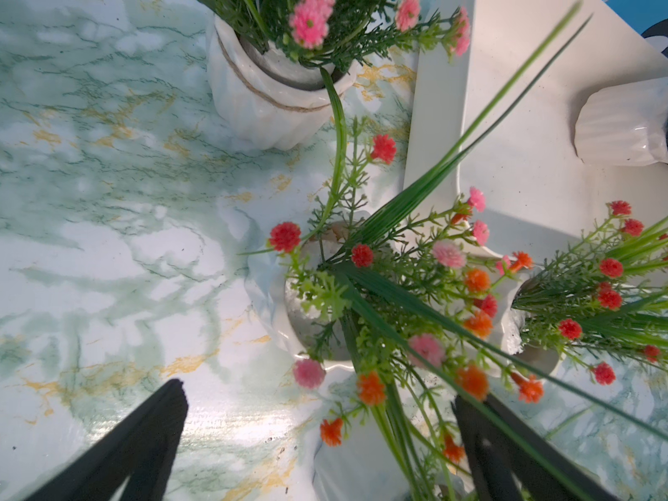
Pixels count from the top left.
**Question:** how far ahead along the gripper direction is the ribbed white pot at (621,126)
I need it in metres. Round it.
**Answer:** 0.28m.

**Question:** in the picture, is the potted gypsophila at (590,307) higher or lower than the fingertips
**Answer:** Higher.

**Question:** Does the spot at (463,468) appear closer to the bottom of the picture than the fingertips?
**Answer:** Yes.

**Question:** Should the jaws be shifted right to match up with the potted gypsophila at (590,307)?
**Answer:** Yes.

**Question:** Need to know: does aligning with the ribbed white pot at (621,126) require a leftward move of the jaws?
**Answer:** No.

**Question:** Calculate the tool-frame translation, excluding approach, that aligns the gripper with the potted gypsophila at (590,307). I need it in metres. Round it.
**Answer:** Right 0.17m, down 0.03m.

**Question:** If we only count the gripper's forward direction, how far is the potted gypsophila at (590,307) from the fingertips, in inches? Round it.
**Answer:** 3in.

